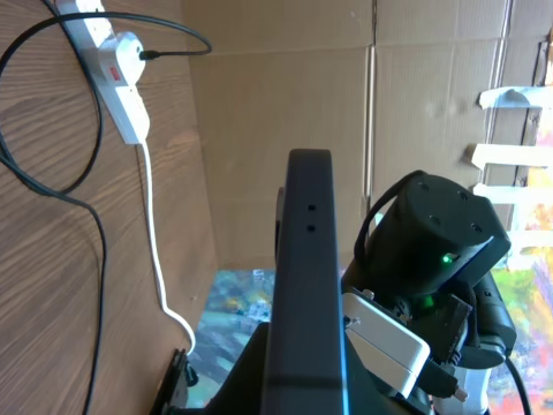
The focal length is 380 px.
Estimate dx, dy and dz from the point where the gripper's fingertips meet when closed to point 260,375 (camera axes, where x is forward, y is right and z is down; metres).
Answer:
(-0.021, -0.004, -0.001)

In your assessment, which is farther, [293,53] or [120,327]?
[293,53]

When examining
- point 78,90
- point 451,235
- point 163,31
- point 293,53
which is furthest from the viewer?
point 293,53

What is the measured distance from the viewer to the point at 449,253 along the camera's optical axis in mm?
207

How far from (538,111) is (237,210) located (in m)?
0.818

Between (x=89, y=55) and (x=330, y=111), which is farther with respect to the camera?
(x=330, y=111)

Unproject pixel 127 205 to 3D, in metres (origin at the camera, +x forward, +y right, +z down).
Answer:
(0.551, -0.218, -0.003)

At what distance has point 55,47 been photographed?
1.325ft

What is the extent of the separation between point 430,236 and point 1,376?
1.157ft

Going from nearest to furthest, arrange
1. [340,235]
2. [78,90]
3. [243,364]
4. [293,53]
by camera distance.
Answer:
[243,364]
[78,90]
[293,53]
[340,235]

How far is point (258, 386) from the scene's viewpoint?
0.072 m

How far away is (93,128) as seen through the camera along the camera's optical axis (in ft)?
1.552

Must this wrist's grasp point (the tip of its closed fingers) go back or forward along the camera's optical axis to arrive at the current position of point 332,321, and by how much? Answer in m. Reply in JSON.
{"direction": "back", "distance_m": 0.025}

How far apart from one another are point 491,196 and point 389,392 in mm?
1032

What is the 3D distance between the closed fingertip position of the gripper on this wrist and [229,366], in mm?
1228

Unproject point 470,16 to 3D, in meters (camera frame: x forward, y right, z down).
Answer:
(0.853, 0.450, -0.442)

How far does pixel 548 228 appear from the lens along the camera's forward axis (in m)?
1.055

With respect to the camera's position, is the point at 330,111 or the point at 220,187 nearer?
the point at 330,111

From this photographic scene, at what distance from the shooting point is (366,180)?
1015 mm

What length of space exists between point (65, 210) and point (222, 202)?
632mm

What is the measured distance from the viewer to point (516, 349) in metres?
1.221

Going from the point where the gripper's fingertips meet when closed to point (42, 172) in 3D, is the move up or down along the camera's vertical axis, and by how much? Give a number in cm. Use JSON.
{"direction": "up", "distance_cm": 6.9}

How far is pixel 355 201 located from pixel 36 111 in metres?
0.813

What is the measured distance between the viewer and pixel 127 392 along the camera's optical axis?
521 mm

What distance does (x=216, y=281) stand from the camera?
1.131 m

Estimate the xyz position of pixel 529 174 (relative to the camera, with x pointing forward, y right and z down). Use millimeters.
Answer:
(992, 684, -89)

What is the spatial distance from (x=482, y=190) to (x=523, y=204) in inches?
5.35
